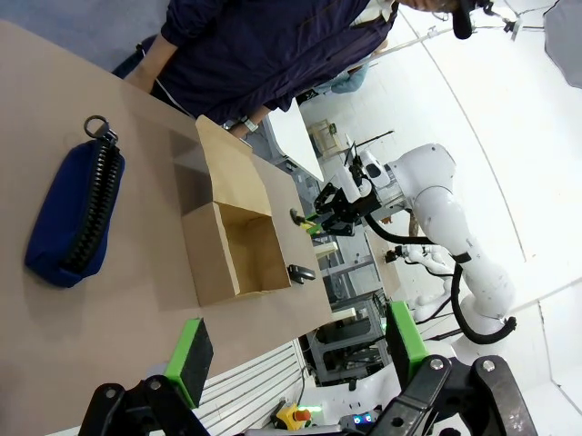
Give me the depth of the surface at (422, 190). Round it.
Depth: 64 cm.
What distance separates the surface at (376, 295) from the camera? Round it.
Estimated at 279 cm.
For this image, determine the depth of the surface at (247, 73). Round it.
73 cm from the camera.
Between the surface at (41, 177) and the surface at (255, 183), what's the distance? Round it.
About 52 cm, straight-line.
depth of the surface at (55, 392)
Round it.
Maybe 28 cm.
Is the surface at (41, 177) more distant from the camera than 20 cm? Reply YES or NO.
YES.
